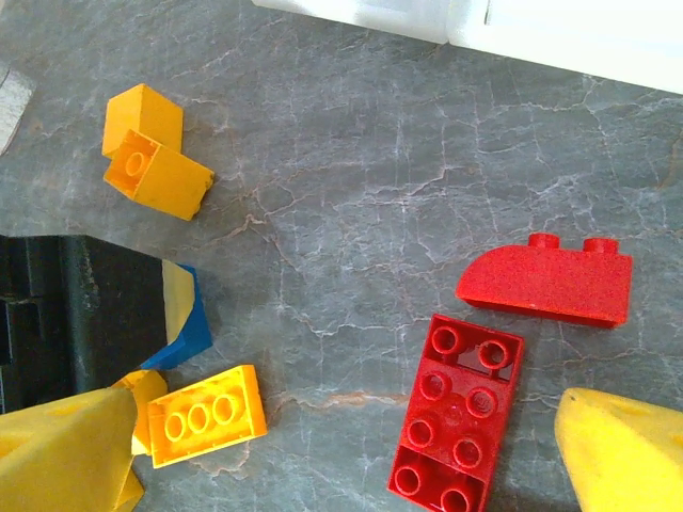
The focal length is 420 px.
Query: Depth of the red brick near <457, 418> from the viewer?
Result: Approximately 137mm
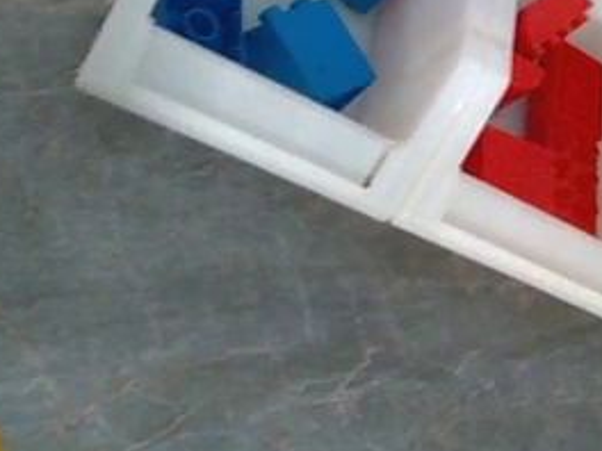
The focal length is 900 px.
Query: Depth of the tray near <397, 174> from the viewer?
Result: Approximately 323mm
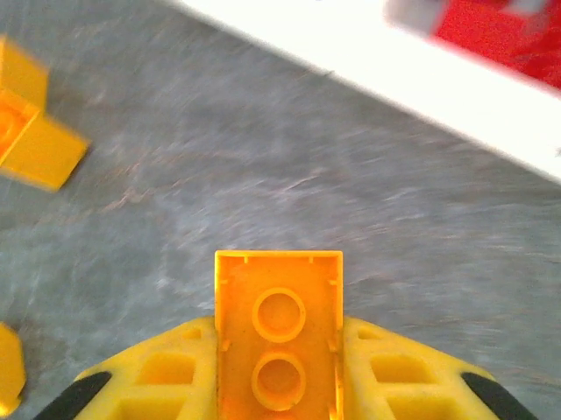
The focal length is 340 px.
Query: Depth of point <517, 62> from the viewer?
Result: Approximately 154mm
